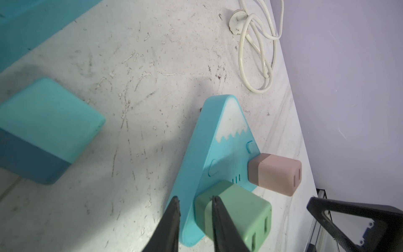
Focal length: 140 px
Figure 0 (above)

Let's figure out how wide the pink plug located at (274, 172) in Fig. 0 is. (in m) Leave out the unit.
0.038
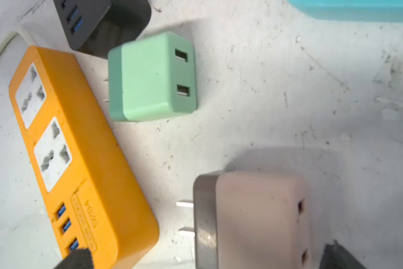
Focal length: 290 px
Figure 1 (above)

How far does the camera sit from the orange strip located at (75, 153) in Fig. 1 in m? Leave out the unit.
0.170
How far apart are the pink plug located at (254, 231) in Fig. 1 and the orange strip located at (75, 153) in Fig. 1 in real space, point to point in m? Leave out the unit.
0.115
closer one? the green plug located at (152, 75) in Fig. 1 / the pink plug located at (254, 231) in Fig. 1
pink plug
